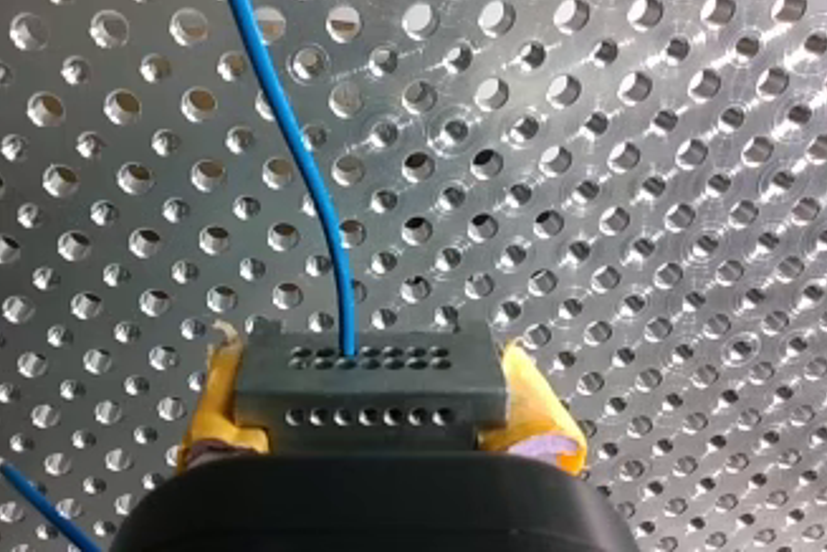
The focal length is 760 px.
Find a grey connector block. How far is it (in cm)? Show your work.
Location: (408, 396)
Endpoints: (236, 387), (504, 387)
Span in pixels = 504 - 236 = 268 px
Physical span: about 4.1 cm
Distance from the camera = focal length * physical span / span in pixels = 760 * 4.1 / 268 = 11.6 cm
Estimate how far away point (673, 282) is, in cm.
24.6
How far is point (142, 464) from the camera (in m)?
0.262
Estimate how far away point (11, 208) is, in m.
0.216
